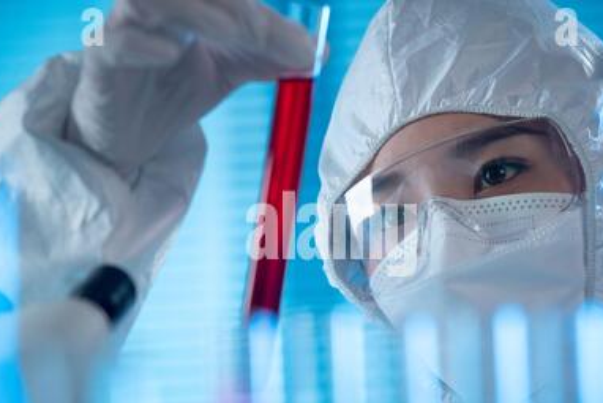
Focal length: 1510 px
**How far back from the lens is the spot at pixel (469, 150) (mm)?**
The camera is 800 millimeters from the spot at pixel (469, 150).

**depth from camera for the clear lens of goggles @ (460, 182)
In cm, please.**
80 centimeters from the camera.

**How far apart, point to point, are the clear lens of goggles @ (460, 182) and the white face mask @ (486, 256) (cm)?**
roughly 5 centimeters

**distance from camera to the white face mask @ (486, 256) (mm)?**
About 775 millimeters.

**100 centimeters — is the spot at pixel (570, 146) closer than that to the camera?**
yes

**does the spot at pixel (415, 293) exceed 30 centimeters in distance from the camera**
yes

